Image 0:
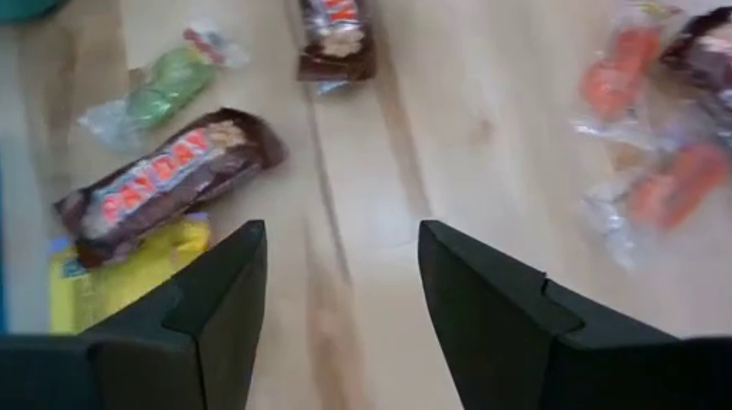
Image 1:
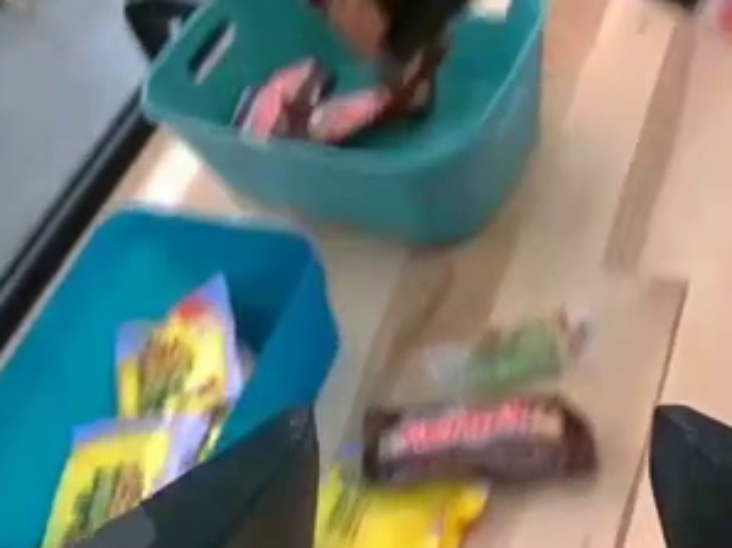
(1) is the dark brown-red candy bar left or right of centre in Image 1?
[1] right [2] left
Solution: [1]
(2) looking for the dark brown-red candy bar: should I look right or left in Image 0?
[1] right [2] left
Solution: [2]
